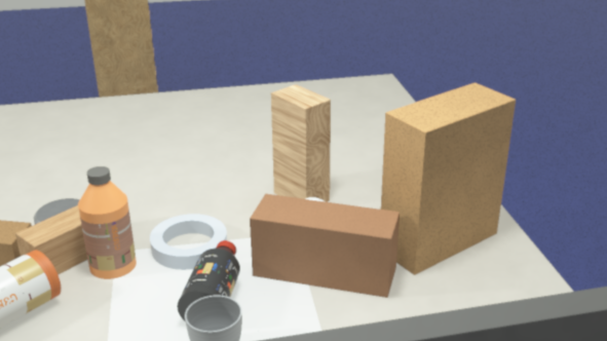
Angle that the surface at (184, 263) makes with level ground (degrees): 90
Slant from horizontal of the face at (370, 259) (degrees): 90
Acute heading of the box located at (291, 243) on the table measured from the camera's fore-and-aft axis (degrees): 74
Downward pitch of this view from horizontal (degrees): 29
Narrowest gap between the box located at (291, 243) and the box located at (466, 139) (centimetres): 1.1
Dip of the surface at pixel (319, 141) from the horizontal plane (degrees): 90
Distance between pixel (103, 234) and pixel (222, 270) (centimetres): 17.7
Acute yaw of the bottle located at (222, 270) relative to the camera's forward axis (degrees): 9
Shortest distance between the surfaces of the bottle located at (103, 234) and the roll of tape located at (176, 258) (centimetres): 2.4
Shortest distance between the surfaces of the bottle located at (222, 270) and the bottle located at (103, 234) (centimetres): 10.3
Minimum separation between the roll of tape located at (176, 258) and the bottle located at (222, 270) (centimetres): 1.0
